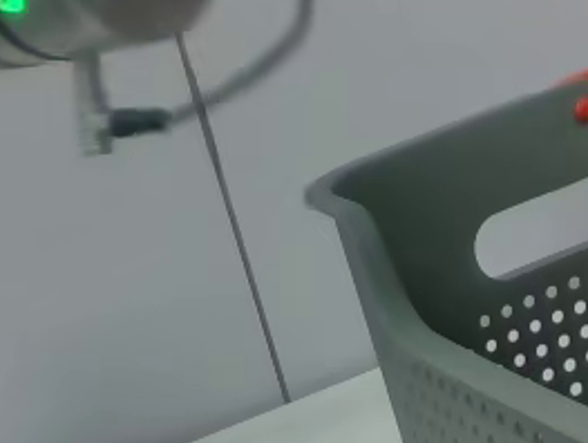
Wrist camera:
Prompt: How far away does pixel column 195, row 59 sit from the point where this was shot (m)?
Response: 0.817 m

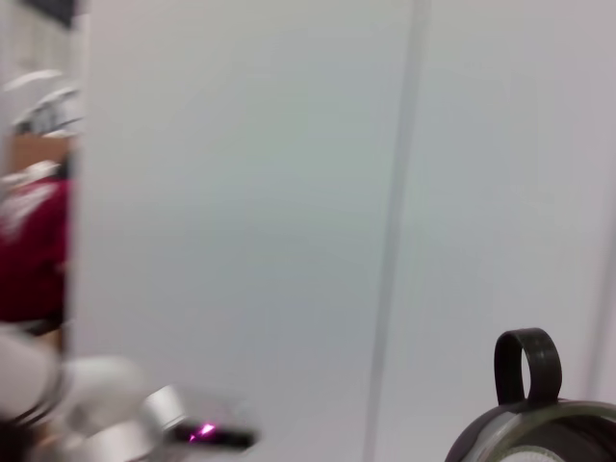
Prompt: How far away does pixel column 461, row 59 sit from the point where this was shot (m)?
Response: 0.721 m

